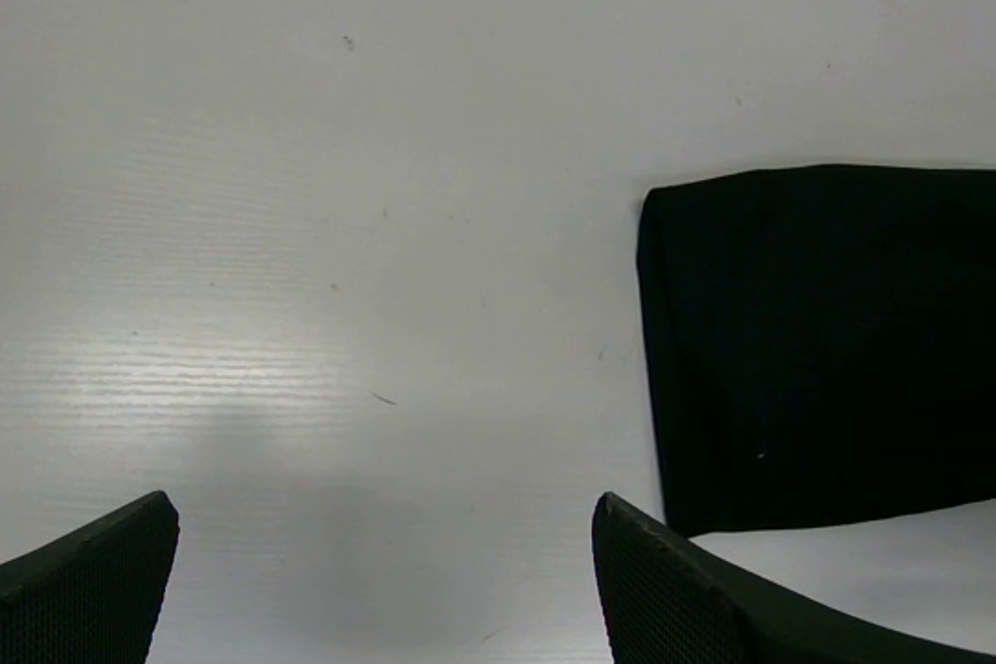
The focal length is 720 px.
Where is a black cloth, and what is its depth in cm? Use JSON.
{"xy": [818, 298], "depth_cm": 39.6}
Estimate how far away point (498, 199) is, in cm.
35.6
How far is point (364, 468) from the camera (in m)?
0.34
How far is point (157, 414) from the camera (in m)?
0.32
